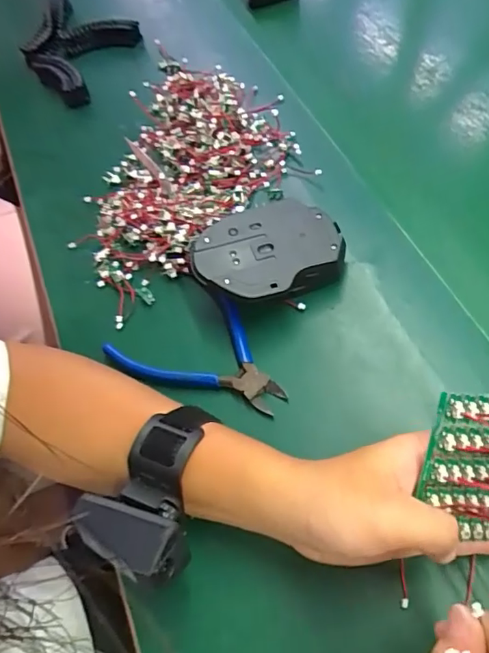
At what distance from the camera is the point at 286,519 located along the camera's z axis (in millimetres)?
258

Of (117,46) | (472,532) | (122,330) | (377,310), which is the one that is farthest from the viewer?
(117,46)

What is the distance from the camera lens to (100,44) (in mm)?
654

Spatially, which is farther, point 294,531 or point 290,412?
point 290,412

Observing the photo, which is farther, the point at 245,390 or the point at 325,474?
the point at 245,390

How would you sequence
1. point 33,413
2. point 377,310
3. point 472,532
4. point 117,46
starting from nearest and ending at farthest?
point 472,532, point 33,413, point 377,310, point 117,46

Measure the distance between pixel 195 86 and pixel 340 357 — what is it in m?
0.35

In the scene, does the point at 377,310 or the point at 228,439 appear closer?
the point at 228,439

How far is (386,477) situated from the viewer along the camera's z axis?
0.811 ft

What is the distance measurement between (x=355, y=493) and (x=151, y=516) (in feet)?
0.37

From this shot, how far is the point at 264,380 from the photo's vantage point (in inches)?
14.41

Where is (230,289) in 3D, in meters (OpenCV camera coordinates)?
(-0.008, -0.025, 0.371)

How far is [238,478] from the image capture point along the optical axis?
273 millimetres

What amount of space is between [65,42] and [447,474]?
2.234ft

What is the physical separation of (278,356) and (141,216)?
0.18 meters

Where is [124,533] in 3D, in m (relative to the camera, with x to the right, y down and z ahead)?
(-0.063, 0.112, 0.278)

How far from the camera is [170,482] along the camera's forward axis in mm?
289

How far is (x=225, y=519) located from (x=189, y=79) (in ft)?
1.51

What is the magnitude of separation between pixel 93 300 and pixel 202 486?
227 millimetres

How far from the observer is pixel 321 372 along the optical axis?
36.9 cm

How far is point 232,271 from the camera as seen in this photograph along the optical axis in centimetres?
37.4

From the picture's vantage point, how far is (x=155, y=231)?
1.468 feet

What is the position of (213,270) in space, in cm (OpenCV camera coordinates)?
(-2.0, -3.9, 37.4)
